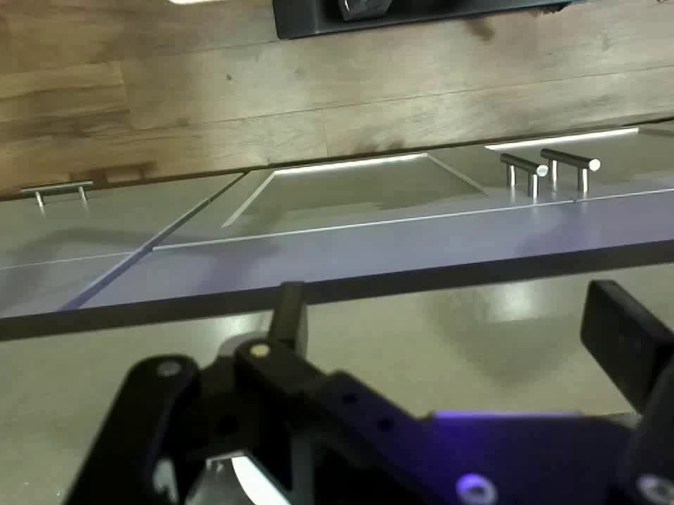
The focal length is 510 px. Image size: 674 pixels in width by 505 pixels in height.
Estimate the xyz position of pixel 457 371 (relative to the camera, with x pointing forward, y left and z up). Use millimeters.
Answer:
(302, -71, -70)

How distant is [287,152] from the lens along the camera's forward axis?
1.226 meters

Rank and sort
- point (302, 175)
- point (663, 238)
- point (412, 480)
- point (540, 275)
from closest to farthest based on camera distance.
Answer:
point (412, 480) < point (540, 275) < point (663, 238) < point (302, 175)

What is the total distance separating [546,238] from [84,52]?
3.825ft

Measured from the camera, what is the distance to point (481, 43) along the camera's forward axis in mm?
1161

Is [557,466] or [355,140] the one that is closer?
[557,466]

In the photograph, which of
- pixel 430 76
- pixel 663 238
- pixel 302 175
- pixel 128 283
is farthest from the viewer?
pixel 430 76

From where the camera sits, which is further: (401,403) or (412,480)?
(401,403)

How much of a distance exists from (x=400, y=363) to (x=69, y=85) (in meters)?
1.186

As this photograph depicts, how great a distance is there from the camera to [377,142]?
48.00 inches

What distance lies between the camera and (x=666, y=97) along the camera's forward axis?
1193 mm

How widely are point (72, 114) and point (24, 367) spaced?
1.073m

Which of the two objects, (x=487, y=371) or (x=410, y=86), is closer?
(x=487, y=371)

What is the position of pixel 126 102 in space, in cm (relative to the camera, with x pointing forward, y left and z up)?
(120.0, 48.4, 34.5)

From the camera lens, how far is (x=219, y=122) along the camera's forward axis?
1.209 metres

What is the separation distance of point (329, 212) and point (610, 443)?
0.482 metres

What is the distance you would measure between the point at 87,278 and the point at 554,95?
44.27 inches

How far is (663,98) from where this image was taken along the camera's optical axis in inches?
47.00

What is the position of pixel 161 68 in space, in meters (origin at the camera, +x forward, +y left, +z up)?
(1.177, 0.397, 0.417)

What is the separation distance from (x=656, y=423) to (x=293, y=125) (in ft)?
3.877

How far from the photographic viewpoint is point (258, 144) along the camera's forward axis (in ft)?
4.006

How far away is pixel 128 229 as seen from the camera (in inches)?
23.99

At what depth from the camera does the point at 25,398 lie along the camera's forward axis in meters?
0.308
